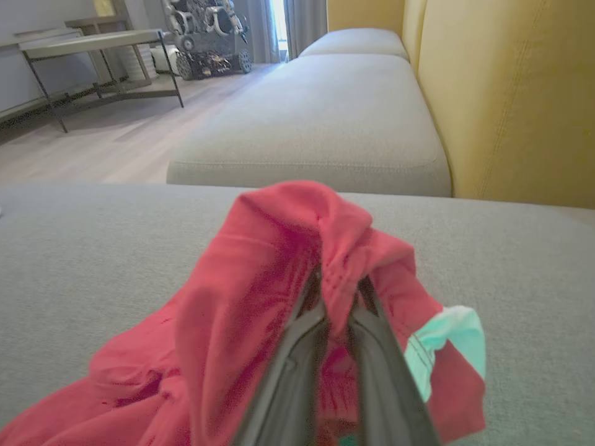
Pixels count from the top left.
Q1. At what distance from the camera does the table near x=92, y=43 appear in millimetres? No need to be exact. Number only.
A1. 1893

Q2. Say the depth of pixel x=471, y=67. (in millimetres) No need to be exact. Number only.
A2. 498

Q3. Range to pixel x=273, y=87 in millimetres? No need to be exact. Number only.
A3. 939

